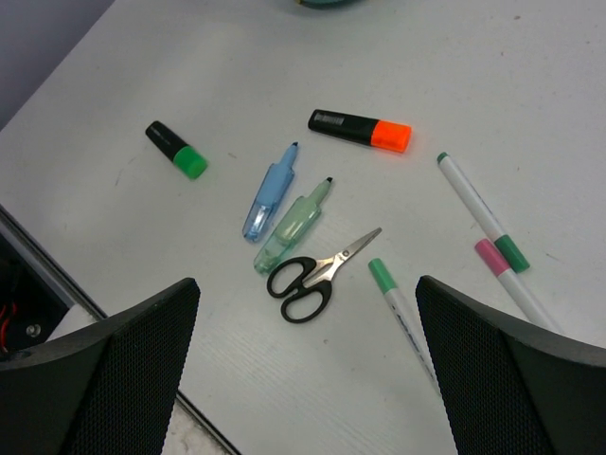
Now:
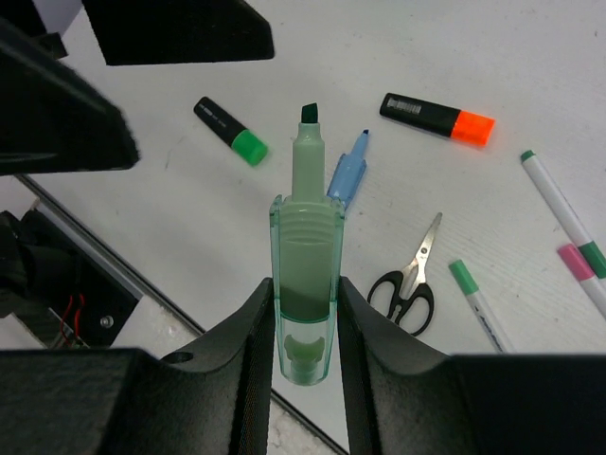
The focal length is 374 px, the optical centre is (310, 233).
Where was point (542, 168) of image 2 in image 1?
[455, 167]
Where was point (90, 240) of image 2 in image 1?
[36, 253]
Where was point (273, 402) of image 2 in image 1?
[183, 411]
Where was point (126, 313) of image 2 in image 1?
[55, 321]
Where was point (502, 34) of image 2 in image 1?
[420, 57]
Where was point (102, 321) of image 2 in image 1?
[29, 329]
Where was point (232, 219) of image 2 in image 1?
[168, 229]
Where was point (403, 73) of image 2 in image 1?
[332, 93]
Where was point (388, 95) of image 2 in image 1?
[316, 111]
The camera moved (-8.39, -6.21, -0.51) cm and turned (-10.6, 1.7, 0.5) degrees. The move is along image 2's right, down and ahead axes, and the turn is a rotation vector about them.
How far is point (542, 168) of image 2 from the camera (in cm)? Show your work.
In image 1: (455, 167)
Lens distortion: small
Without the rotation = (455, 167) rotated by (10.6, -1.7, -0.5) degrees = (449, 92)
Shift in x = 449 - 542 = -93 px
Pixels from centre = 449 - 310 = 139 px
Depth = (focal length · move right - pixels from centre · move ahead) / shift = (374 · (-8.39) - 139 · (-0.51)) / (-93) = (-3137.86 - (-70.89)) / (-93) = -3066.97 / (-93) = 33.0 cm
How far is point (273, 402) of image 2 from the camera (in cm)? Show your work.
In image 1: (183, 411)
Lens distortion: small
Without the rotation = (183, 411) rotated by (10.6, -1.7, -0.5) degrees = (181, 335)
Shift in x = 181 - 273 = -92 px
Pixels from centre = 181 - 310 = -129 px
Depth = (focal length · move right - pixels from centre · move ahead) / shift = (374 · (-8.39) - (-129) · (-0.51)) / (-92) = (-3137.86 - 65.79) / (-92) = -3203.65 / (-92) = 34.8 cm
